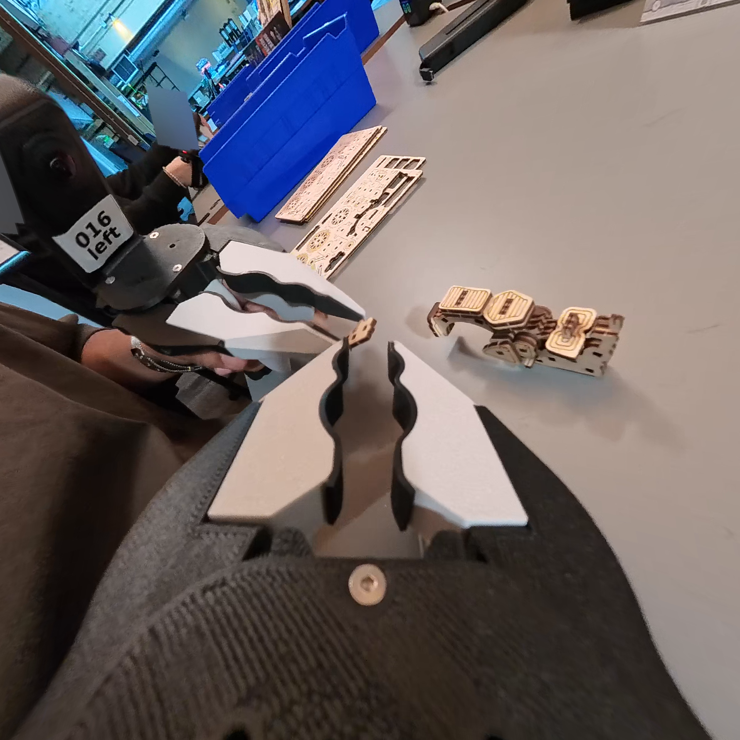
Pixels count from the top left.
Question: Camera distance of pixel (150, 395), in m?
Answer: Approximately 0.334 m.

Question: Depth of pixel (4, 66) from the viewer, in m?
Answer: Approximately 3.867 m.

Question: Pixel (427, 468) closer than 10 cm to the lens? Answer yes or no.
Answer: Yes.

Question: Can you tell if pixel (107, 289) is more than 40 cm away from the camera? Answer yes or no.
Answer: No.

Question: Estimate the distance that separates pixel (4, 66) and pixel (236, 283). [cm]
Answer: Approximately 688.4 cm.

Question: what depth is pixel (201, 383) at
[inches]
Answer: Approximately 74.7 in.

